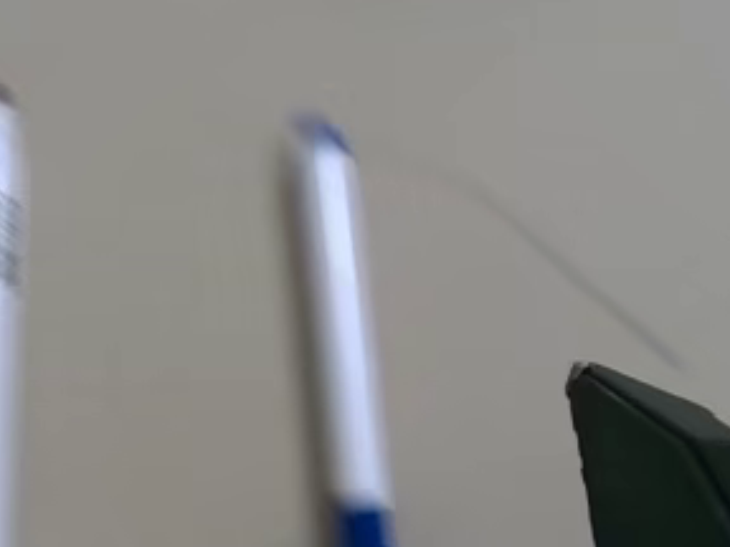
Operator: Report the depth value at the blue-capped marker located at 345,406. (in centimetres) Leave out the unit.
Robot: 18.8
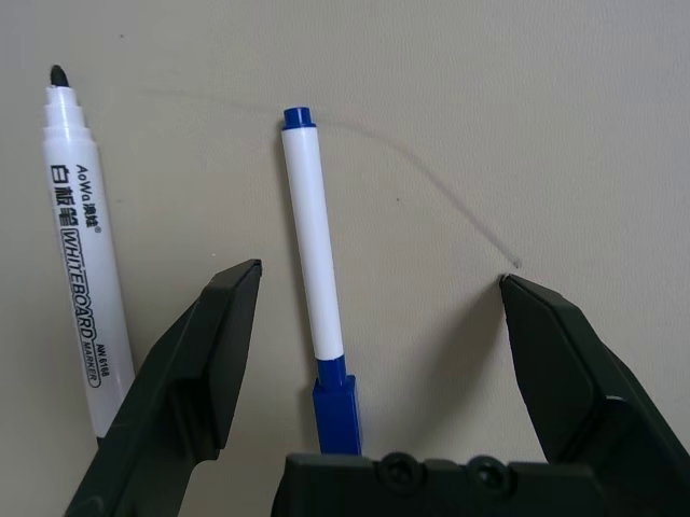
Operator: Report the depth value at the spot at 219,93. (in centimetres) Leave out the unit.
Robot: 12.4
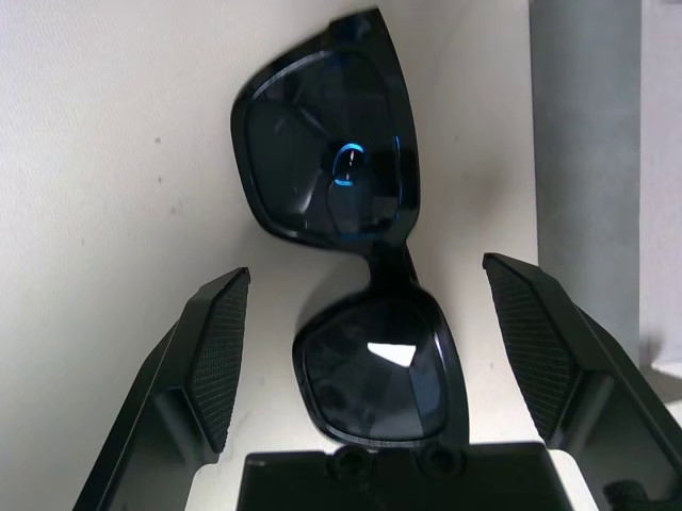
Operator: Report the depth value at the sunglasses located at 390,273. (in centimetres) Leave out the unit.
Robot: 14.5
